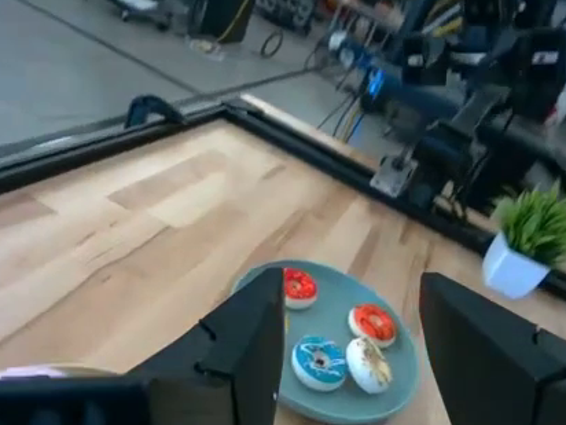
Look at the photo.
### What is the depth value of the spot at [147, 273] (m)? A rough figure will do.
0.41m.

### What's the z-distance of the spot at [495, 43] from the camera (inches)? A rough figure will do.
19in.

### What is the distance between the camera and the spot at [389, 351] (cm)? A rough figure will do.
42cm.

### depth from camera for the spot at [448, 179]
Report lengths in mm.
671mm.

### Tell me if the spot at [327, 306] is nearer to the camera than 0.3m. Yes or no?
No.

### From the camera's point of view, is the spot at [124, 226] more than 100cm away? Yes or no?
No.

